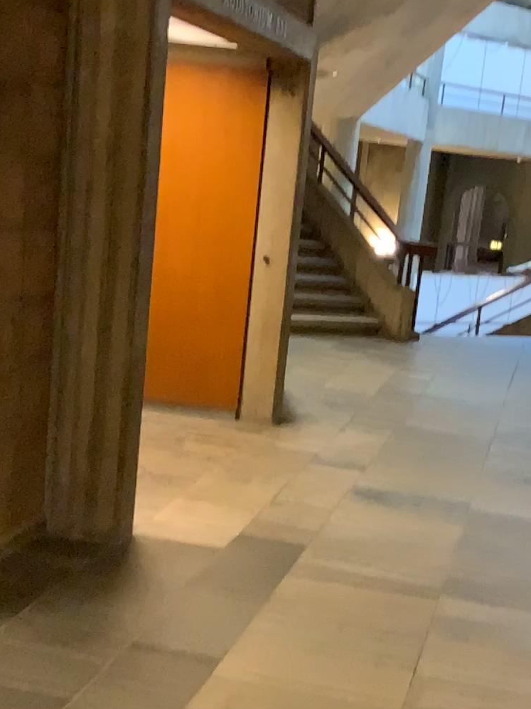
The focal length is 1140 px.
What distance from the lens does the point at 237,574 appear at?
4292 mm

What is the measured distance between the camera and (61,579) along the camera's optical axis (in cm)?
408

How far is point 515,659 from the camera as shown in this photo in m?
3.75

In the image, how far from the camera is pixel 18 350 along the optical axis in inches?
169

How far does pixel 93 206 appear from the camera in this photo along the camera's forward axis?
429cm

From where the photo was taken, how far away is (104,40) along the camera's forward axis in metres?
4.23

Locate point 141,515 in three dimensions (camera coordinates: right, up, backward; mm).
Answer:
(-535, -696, -4906)

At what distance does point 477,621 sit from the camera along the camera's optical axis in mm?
4049

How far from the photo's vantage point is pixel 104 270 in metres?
4.35

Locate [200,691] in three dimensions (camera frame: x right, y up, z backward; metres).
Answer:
(-0.20, -1.00, -3.32)

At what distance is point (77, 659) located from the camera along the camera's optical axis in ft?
11.3
